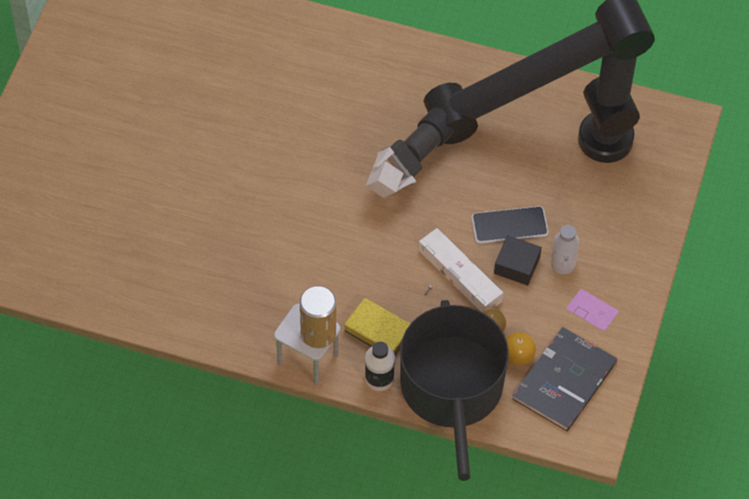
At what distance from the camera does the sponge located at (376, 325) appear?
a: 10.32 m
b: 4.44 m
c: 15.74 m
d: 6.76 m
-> b
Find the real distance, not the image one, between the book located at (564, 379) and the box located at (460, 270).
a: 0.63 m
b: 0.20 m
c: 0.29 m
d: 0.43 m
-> c
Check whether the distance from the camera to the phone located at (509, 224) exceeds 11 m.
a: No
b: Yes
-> a
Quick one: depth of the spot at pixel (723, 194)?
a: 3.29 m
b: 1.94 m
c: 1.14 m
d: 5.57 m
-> d
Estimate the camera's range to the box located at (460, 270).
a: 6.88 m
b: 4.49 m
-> b
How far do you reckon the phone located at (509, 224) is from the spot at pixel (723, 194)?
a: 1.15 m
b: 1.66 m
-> a
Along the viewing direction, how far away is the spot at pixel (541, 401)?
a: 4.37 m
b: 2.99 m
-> a
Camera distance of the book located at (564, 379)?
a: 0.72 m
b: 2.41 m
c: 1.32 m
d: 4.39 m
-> d
